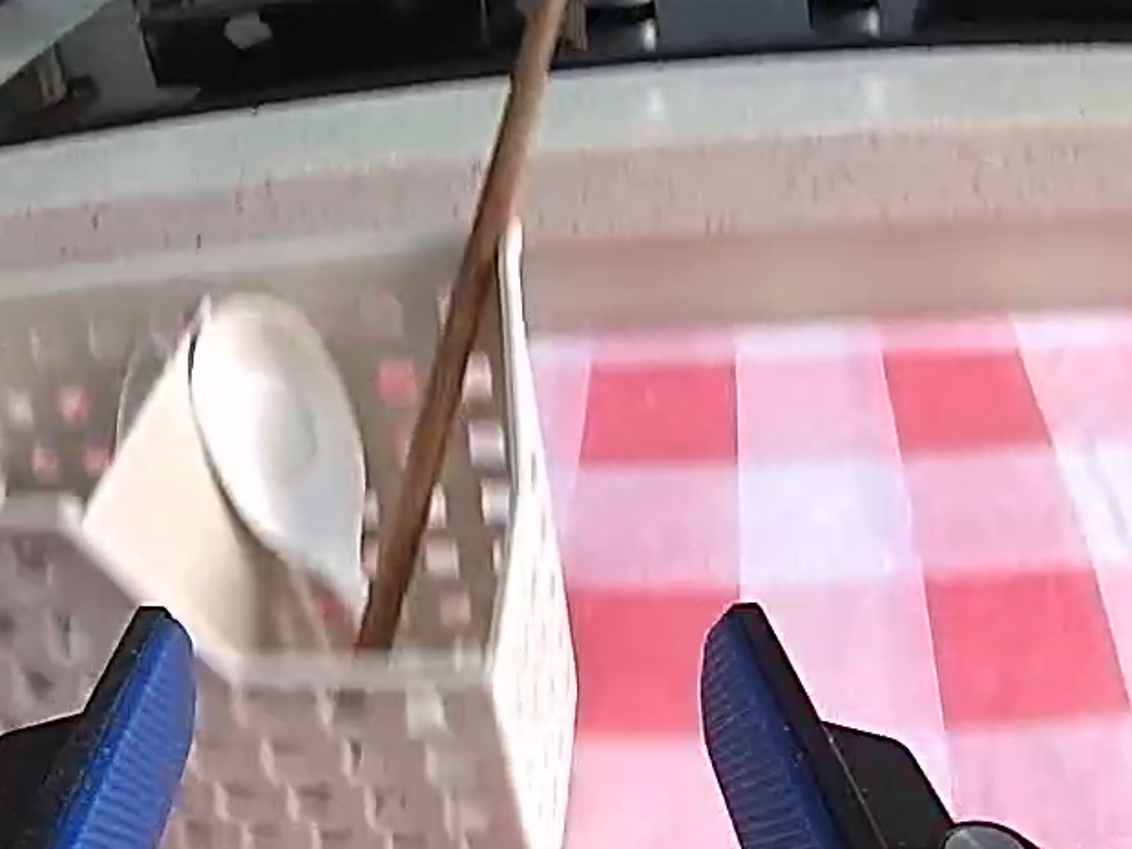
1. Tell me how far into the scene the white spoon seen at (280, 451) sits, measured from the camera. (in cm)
The distance between the lens and the white spoon seen at (280, 451) is 24.6 cm.
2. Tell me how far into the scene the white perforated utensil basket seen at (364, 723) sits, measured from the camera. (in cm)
The distance between the lens and the white perforated utensil basket seen at (364, 723) is 19.9 cm.
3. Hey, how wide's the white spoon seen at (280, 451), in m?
The white spoon seen at (280, 451) measures 0.034 m across.
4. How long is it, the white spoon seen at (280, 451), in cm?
The object referred to as the white spoon seen at (280, 451) is roughly 7.2 cm long.
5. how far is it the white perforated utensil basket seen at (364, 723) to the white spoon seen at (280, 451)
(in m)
The Euclidean distance from the white perforated utensil basket seen at (364, 723) to the white spoon seen at (280, 451) measures 0.070 m.
